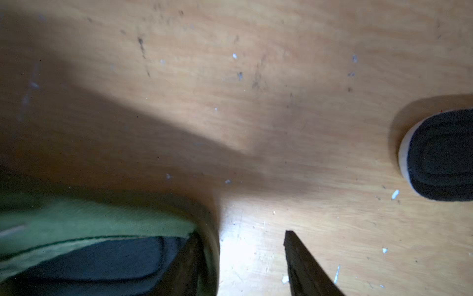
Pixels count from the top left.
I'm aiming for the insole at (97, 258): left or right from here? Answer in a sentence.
The side of the gripper that the insole at (97, 258) is on is the left.
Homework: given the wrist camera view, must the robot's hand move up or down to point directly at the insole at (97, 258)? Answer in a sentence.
To face the insole at (97, 258) head-on, the arm should shift in its camera frame down.
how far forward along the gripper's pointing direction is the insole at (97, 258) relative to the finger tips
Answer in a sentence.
To be level with the insole at (97, 258), the gripper must still advance 1.2 centimeters.
